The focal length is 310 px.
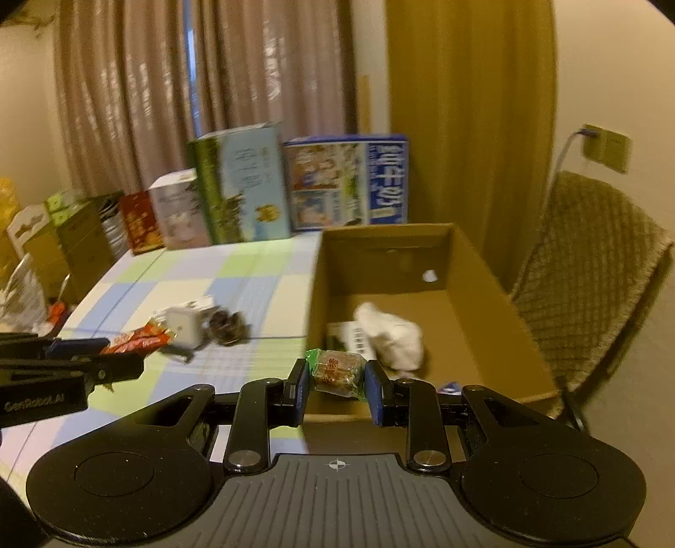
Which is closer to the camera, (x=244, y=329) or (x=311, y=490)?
(x=311, y=490)

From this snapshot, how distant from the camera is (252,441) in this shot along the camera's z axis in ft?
0.208

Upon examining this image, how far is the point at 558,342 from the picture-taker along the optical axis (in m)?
0.659

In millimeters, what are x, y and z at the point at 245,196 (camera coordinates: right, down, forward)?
(-205, -217, 683)

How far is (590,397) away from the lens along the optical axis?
0.607m

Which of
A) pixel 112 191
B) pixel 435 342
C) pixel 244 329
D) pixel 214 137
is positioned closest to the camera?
pixel 435 342

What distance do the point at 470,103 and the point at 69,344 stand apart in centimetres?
89.5

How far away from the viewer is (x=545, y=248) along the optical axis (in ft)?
2.393

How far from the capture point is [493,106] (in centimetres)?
65.6

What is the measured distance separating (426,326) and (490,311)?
13.5 centimetres

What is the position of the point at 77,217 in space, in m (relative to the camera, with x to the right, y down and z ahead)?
(-1.179, -0.338, 1.062)

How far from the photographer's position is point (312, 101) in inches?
53.98

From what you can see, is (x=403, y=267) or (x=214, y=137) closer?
(x=403, y=267)

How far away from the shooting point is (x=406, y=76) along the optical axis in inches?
24.57

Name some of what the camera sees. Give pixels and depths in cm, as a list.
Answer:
- quilted tan cover [591, 274]: 55.3 cm
- ochre wooden panel [468, 106]: 66.1 cm

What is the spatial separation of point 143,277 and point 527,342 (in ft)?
2.473

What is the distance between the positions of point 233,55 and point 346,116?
2.177 ft

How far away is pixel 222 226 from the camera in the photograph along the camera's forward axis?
723 millimetres
